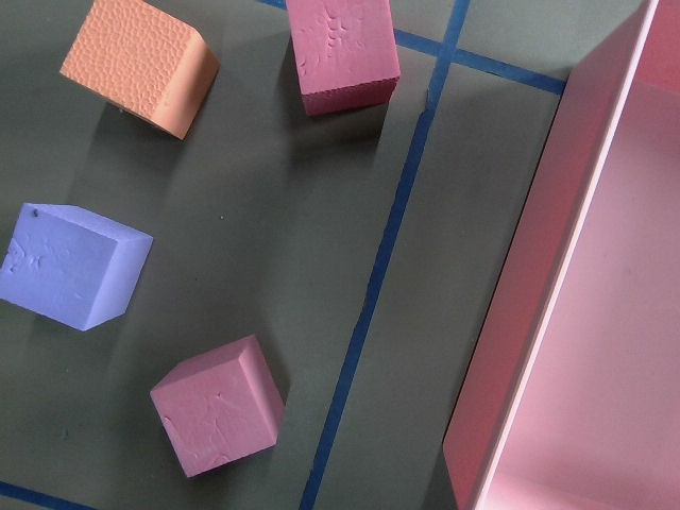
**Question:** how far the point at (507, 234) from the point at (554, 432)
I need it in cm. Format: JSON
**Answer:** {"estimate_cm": 15.1}

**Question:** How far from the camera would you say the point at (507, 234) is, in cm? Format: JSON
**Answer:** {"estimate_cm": 35.4}

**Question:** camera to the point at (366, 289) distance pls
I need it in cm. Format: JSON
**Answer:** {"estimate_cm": 35.5}

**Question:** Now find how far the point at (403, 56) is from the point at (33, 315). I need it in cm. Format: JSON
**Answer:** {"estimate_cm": 32.2}

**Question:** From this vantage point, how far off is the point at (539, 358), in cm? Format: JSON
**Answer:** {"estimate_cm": 35.7}

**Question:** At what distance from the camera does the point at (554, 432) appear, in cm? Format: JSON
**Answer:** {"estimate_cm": 36.1}

